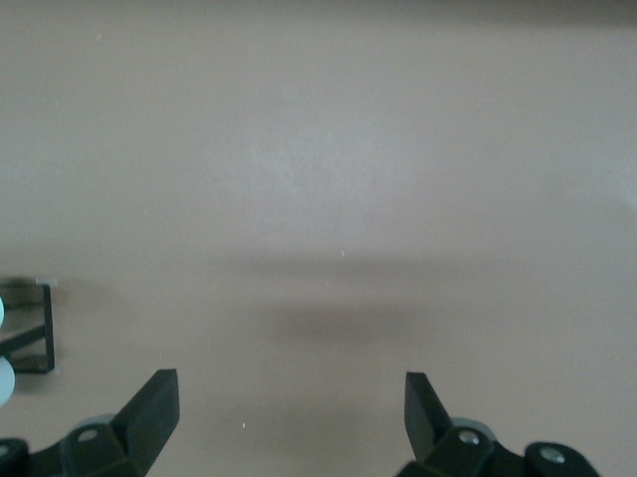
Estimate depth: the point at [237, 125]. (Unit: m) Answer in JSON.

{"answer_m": 0.534}

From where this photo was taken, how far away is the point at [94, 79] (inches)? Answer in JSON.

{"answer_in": 20.8}

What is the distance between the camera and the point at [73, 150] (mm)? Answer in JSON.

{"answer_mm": 538}

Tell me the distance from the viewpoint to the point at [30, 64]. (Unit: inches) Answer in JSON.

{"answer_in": 20.8}

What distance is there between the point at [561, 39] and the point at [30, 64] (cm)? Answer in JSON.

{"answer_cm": 73.1}

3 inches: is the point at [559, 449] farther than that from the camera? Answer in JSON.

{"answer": true}

